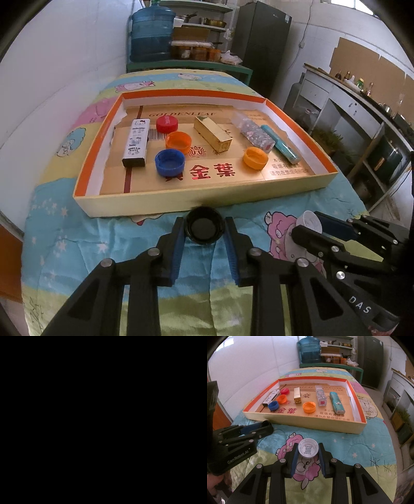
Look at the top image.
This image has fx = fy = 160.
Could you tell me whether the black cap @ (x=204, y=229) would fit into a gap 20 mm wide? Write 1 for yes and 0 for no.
0
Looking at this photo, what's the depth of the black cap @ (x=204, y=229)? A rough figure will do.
Estimated at 12 cm.
